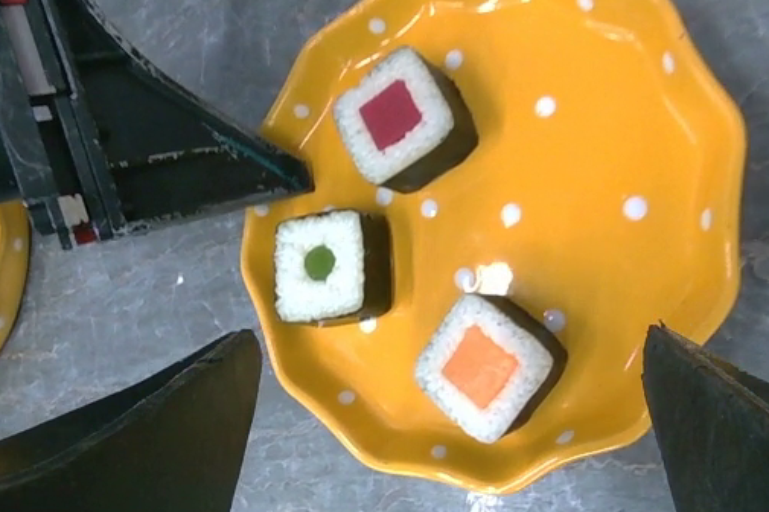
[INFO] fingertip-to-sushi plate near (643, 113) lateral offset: 66 mm right
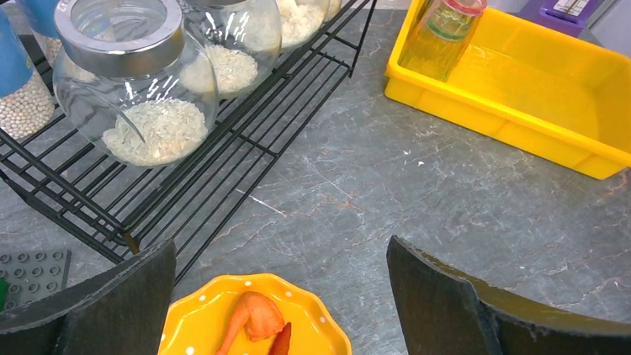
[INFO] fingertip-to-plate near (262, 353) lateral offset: 22 mm left
